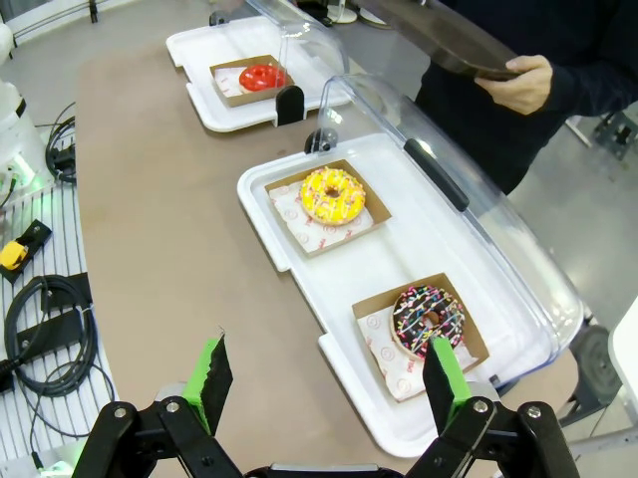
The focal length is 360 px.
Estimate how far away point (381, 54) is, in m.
2.61
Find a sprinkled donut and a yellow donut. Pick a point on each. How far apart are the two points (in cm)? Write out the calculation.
Sprinkled donut: pixel (426, 313), depth ≈ 42.4 cm
Yellow donut: pixel (333, 196), depth ≈ 51.9 cm
Offset across the image ≈ 18.9 cm
Depth offset = 51.9 - 42.4 = 9.5 cm
Straight-line distance = √(offset across the image² + depth offset²) = √(18.9² + 9.5²) = 21.2 cm
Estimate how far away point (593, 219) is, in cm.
195.0
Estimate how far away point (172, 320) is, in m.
0.43
